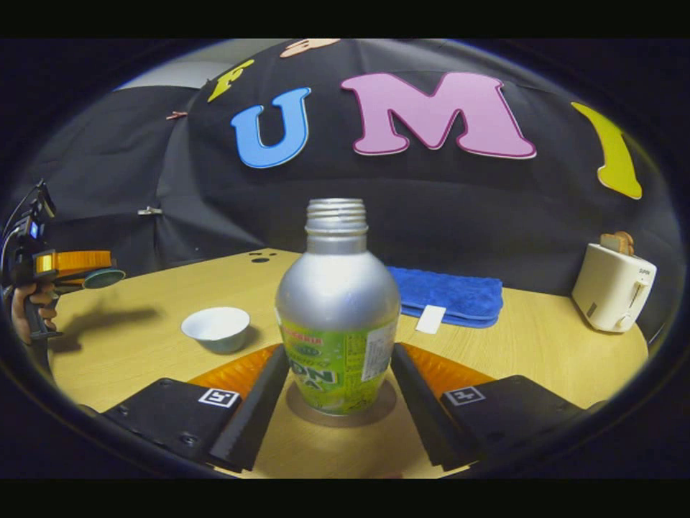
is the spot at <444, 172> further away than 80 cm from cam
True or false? False
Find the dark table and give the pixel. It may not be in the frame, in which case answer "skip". skip
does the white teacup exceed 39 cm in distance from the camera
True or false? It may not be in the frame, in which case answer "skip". False
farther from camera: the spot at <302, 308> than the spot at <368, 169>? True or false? False
